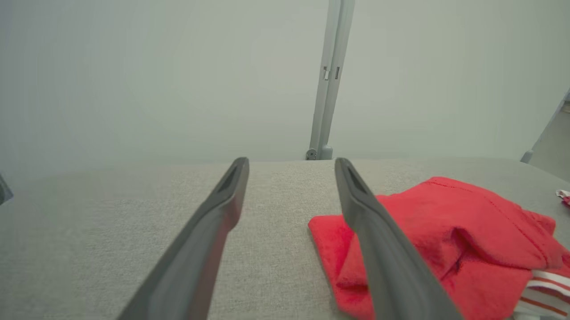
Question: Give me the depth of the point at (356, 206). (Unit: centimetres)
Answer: 8.3

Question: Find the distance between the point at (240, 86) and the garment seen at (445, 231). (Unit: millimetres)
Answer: 556

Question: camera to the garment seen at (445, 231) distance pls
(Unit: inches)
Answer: 5.7

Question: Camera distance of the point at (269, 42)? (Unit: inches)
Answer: 21.7

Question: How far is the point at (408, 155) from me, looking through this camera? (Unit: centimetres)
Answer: 81.6

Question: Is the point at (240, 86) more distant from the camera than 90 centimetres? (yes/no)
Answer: no

